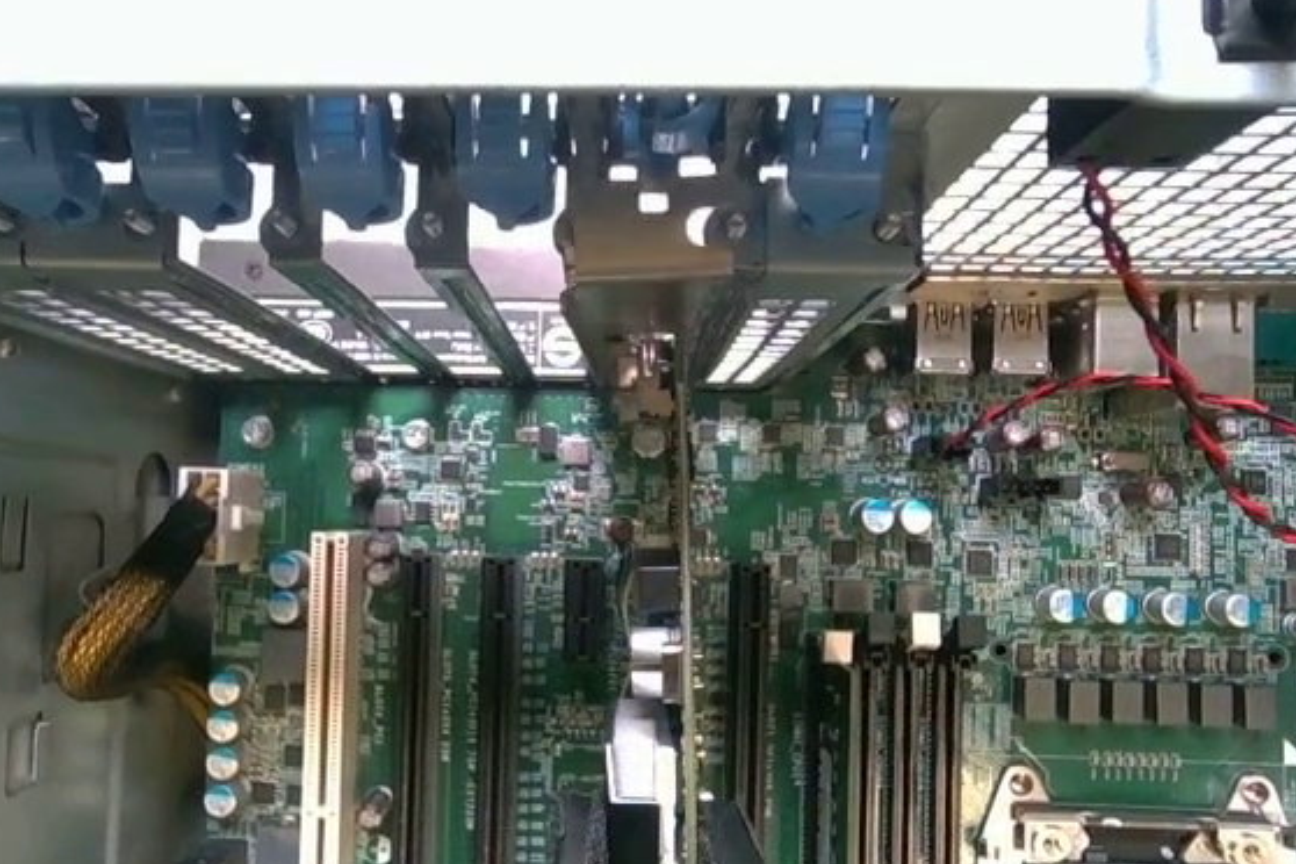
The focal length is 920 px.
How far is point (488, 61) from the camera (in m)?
0.08
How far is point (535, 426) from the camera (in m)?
0.23
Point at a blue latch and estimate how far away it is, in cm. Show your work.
Position in the image: (335, 156)
Edges: (296, 164), (395, 157)
Apparent size = sqrt((395 - 296)^2 + (164 - 157)^2) = 99 px
Actual size ≈ 1.2 cm
Depth = focal length * actual size / apparent size = 920 * 1.2 / 99 = 11.2 cm
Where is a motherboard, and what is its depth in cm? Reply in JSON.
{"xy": [488, 458], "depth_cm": 23.2}
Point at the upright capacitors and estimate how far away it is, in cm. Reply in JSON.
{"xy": [289, 574], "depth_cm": 22.7}
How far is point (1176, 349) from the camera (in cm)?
19.7
